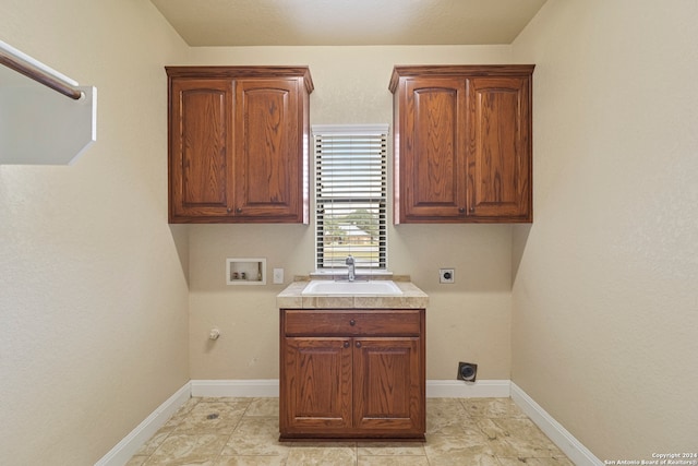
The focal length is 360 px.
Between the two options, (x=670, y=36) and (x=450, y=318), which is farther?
(x=450, y=318)

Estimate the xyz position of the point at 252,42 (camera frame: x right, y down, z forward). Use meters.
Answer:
(-0.74, -1.46, 2.76)

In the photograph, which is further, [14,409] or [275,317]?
[275,317]

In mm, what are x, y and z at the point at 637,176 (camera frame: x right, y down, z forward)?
(1252, -246, 1569)

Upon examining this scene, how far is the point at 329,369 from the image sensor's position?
2143mm

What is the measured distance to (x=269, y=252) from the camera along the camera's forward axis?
2832mm

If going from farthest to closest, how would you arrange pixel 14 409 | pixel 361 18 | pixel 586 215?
1. pixel 361 18
2. pixel 586 215
3. pixel 14 409

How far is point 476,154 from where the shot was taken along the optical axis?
245 cm

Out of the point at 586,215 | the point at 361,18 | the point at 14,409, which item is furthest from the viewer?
the point at 361,18

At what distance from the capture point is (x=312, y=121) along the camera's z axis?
2812 mm

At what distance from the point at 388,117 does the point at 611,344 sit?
203cm

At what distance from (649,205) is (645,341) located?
571 millimetres

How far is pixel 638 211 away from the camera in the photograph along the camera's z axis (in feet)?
5.12

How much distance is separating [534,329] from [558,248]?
62 cm

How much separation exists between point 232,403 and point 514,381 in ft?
7.02

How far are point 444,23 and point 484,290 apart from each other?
1.97 m

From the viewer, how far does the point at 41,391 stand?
1.47 metres

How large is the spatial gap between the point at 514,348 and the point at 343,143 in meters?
2.06

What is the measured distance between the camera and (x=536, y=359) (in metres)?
2.43

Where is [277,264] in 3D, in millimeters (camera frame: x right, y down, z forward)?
(-560, 248, 2834)

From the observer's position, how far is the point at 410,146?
2.46 m

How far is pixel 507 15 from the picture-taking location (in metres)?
2.42
